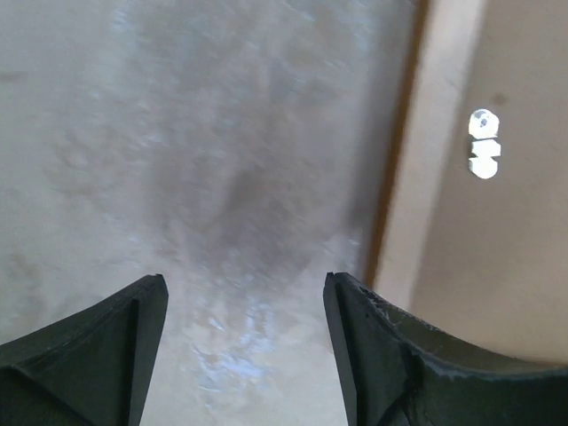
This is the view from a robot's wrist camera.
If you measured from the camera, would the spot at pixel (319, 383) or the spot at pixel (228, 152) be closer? spot at pixel (228, 152)
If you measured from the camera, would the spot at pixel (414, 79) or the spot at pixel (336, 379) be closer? spot at pixel (414, 79)
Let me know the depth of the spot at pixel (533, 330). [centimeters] 18.2
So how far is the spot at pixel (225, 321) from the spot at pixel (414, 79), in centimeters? 13.6
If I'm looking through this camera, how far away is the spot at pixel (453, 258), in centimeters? 16.9
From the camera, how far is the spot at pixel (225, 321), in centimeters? 18.7
